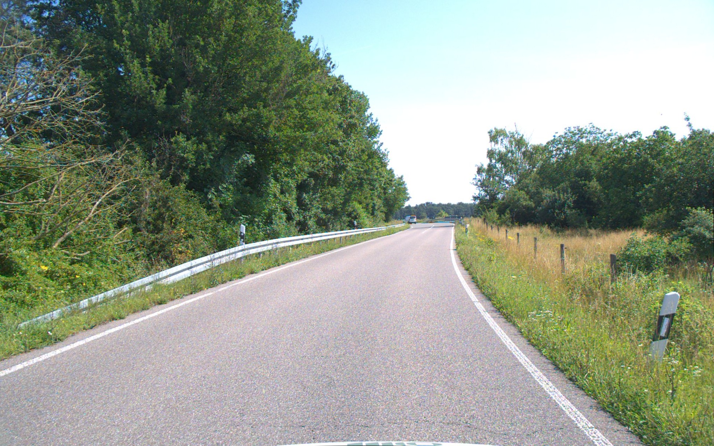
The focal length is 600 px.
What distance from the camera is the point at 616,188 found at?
53025 millimetres

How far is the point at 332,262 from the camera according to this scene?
2049 centimetres

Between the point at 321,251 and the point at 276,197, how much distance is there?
4.49m

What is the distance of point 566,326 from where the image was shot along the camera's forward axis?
7.54 m

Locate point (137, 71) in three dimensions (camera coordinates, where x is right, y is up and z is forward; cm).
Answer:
(-715, 447, 1900)

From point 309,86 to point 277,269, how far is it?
34.0ft

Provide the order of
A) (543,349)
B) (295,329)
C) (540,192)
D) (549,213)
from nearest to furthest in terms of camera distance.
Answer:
1. (543,349)
2. (295,329)
3. (549,213)
4. (540,192)

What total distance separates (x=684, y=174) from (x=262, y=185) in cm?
1760

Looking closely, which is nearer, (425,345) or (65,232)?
(425,345)

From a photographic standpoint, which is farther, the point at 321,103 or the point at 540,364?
the point at 321,103

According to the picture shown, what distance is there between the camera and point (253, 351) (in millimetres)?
6876

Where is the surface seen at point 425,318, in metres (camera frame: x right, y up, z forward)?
(0.97, -1.45, 9.18)

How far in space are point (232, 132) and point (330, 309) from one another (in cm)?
1249

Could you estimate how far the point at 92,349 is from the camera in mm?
6975

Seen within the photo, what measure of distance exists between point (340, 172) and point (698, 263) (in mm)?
20674

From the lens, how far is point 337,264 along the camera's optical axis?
19106mm

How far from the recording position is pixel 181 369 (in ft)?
20.1

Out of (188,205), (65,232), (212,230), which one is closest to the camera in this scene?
(65,232)

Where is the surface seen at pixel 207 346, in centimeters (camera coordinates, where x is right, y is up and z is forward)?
(-185, -144, 716)

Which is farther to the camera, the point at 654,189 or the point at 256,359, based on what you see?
the point at 654,189

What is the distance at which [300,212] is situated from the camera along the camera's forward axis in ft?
112

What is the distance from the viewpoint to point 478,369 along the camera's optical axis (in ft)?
20.7

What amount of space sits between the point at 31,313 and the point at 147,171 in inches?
414
